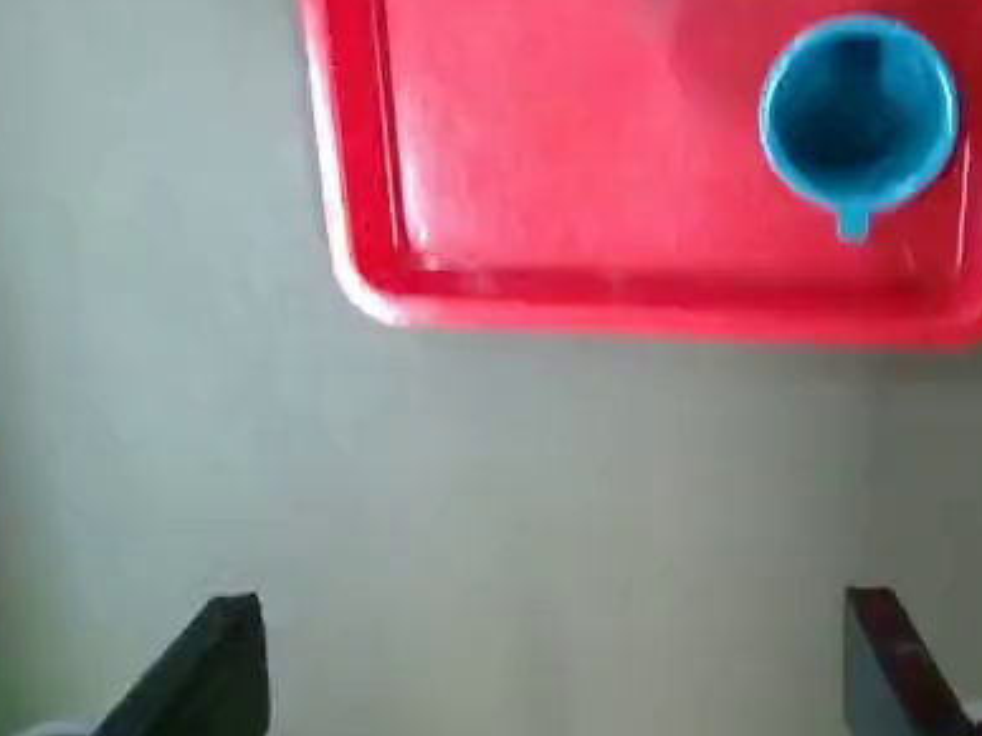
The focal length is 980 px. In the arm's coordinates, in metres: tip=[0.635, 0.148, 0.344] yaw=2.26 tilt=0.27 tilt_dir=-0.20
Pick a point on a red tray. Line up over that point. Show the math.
Red tray: pixel (560, 26)
Spot straight below the gripper: (747, 179)
Error right in the picture ≈ -0.089 m
Error up in the picture ≈ 0.071 m
Picture right, in the arm's axes = (cos(yaw), sin(yaw)) = (cos(2.26), sin(2.26)) = (-0.636, 0.772)
Picture up, in the arm's axes = (-sin(yaw), cos(yaw)) = (-0.772, -0.636)
Move = error right × picture right + error up × picture up = -0.089 × (-0.636, 0.772) + 0.071 × (-0.772, -0.636) = (0.002, -0.114) m
New position = tip + move = (0.635, 0.148) + (0.002, -0.114) = (0.637, 0.034) m
Distance to move = √(0.002² + (-0.114)²) = 0.114 m
Lined up to begin with (within 0.02 m)? 0.114 ≥ 0.02, so no
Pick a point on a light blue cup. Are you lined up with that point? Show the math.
Light blue cup: pixel (856, 117)
Spot straight below the gripper: (747, 179)
Error right in the picture ≈ 0.049 m
Error up in the picture ≈ 0.031 m
Picture right, in the arm's axes = (cos(yaw), sin(yaw)) = (cos(2.26), sin(2.26)) = (-0.636, 0.772)
Picture up, in the arm's axes = (-sin(yaw), cos(yaw)) = (-0.772, -0.636)
Move = error right × picture right + error up × picture up = 0.049 × (-0.636, 0.772) + 0.031 × (-0.772, -0.636) = (-0.055, 0.018) m
New position = tip + move = (0.635, 0.148) + (-0.055, 0.018) = (0.580, 0.166) m
Distance to move = √((-0.055)² + 0.018²) = 0.058 m
Lined up (within 0.02 m)? 0.058 ≥ 0.02, so no
